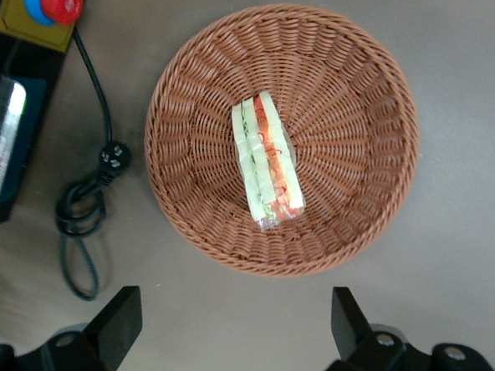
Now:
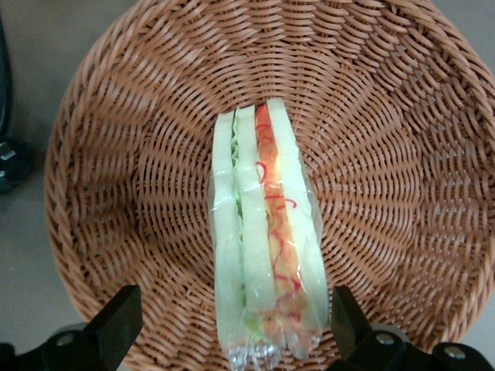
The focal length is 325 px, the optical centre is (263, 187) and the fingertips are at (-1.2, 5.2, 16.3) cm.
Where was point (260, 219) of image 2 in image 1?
[264, 162]
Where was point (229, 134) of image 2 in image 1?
[241, 118]
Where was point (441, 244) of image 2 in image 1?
[382, 162]
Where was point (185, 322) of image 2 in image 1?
[235, 232]
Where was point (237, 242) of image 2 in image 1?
[254, 175]
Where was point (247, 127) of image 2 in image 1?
[250, 112]
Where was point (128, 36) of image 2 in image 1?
[175, 74]
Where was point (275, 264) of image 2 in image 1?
[274, 182]
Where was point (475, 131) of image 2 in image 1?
[387, 90]
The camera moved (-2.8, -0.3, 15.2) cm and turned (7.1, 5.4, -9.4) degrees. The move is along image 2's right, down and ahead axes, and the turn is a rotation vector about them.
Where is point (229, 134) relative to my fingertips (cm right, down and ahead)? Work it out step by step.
Same point in image 1: (241, 118)
Lens distortion: small
Without the rotation = (241, 118) rotated by (-7.1, -5.4, 9.4) degrees = (219, 154)
Parallax in y = 154 - 134 = 20 px
Pixels from centre = 154 - 187 = -33 px
Depth = (focal length * move down - pixels from centre * move ahead) / parallax = (325 * (-0.3) - (-33) * 15.2) / 20 = (-97.5 - (-501.6)) / 20 = 404.1 / 20 = 20.2 cm
Right of the camera = (x - centre x) * depth / focal length = (229 - 263) * 20.2 / 325 = -2.1 cm
Down from the camera = (y - centre y) * depth / focal length = (134 - 187) * 20.2 / 325 = -3.3 cm
From the fingertips = (right, down, depth) - fingertips = (-2.1, -3.3, 20.2) - (-1.2, 5.2, 16.3) = (-0.9, -8.5, 3.9) cm
Would the fingertips close on that exact spot? no
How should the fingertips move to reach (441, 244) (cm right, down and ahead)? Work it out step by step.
Same point in image 1: (382, 162)
Lens distortion: small
Without the rotation = (382, 162) rotated by (-7.1, -5.4, 9.4) degrees = (348, 219)
Parallax in x = 348 - 441 = -93 px
Pixels from centre = 348 - 263 = 85 px
Depth = (focal length * move right - pixels from centre * move ahead) / parallax = (325 * (-2.8) - 85 * 15.2) / (-93) = (-910 - 1292) / (-93) = -2202 / (-93) = 23.7 cm
Right of the camera = (x - centre x) * depth / focal length = (441 - 263) * 23.7 / 325 = 13.0 cm
Down from the camera = (y - centre y) * depth / focal length = (244 - 187) * 23.7 / 325 = 4.2 cm
From the fingertips = (right, down, depth) - fingertips = (13.0, 4.2, 23.7) - (-1.2, 5.2, 16.3) = (14.2, -1.0, 7.4) cm
Would the fingertips close on that exact spot? no
